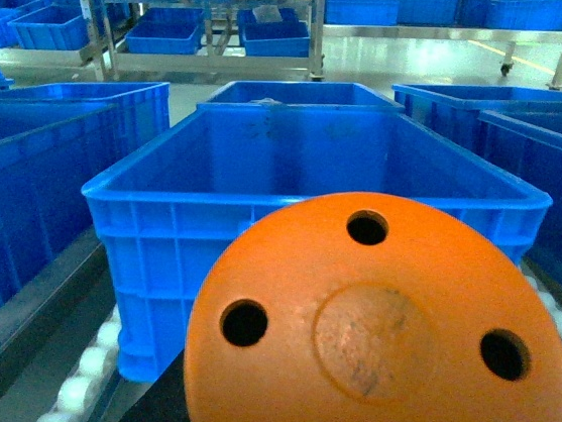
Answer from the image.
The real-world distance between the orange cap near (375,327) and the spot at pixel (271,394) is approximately 2.0 cm.
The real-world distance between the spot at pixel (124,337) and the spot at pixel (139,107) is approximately 68.6 cm.
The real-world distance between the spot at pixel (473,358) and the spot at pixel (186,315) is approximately 25.6 cm.
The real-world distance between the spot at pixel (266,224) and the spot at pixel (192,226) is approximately 19.3 cm.
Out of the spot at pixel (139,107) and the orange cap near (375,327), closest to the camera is the orange cap near (375,327).
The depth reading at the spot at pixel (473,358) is 6.4 cm.
